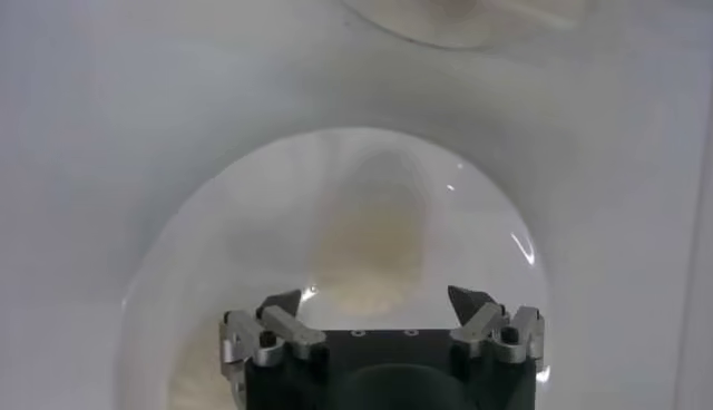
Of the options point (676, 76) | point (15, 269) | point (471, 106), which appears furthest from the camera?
point (676, 76)

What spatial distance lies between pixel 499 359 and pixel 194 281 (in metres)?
0.19

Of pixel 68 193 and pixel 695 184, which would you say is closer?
pixel 68 193

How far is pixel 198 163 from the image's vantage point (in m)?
0.25

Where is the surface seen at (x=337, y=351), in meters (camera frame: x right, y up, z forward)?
(-0.010, -0.058, 0.150)

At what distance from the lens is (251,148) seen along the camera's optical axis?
0.26 meters

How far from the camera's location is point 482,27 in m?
0.29

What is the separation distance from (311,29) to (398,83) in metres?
0.07

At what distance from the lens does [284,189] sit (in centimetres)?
24.9

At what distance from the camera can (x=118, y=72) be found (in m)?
0.24

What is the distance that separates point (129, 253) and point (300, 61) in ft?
0.57

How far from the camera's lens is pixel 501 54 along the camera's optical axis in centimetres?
30.0

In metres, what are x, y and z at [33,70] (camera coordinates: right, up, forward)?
(-0.203, 0.086, 0.228)

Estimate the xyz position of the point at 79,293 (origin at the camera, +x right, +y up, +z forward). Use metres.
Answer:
(-0.180, -0.054, 0.235)

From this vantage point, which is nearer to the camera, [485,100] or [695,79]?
[485,100]

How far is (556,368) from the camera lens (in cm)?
31.6

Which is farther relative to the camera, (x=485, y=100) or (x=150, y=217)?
(x=485, y=100)

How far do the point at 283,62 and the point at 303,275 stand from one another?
151 millimetres

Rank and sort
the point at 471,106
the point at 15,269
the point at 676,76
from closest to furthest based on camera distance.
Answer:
the point at 15,269
the point at 471,106
the point at 676,76

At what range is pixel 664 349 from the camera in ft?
1.14

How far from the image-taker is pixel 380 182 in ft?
0.87

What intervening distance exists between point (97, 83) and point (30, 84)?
36 millimetres

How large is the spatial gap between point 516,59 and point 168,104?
0.27 metres
